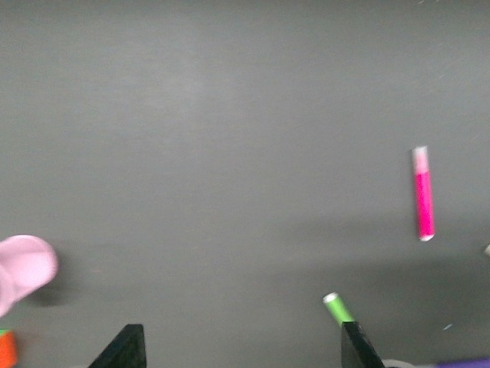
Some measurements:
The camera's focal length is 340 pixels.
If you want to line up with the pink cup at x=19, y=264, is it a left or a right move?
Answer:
left
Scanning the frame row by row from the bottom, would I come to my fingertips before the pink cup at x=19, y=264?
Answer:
yes
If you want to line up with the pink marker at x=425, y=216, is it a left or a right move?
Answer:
right
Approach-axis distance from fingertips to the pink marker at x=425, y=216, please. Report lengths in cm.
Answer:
32.5
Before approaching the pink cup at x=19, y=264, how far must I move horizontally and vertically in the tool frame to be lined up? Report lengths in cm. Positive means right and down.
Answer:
[-32.0, 2.8]
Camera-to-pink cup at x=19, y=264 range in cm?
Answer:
45.2
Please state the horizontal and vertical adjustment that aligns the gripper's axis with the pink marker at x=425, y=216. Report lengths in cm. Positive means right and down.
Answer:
[23.6, -3.4]
